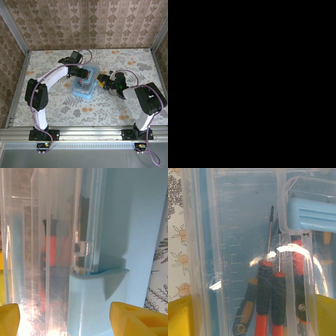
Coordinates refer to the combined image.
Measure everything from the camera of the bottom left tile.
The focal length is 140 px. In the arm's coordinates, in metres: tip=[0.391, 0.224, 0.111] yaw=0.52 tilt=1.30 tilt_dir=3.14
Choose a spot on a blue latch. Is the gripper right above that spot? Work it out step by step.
Blue latch: at (96, 302)
Going straight down, the gripper lands at: (81, 307)
Offset right in the picture ~ 0.001 m
Offset up in the picture ~ 0.003 m
Picture right, in the arm's axes = (cos(yaw), sin(yaw)) = (cos(0.52), sin(0.52)) = (0.868, 0.497)
Picture up, in the arm's axes = (-sin(yaw), cos(yaw)) = (-0.497, 0.868)
Move = offset right * picture right + offset up * picture up = 0.001 * (0.868, 0.497) + 0.003 * (-0.497, 0.868) = (-0.001, 0.003) m
New position = tip + move = (0.391, 0.224) + (-0.001, 0.003) = (0.390, 0.227) m
Length of the move = sqrt((-0.001)**2 + 0.003**2) = 0.003 m
Lined up (within 0.02 m)? 0.003 < 0.02, so yes
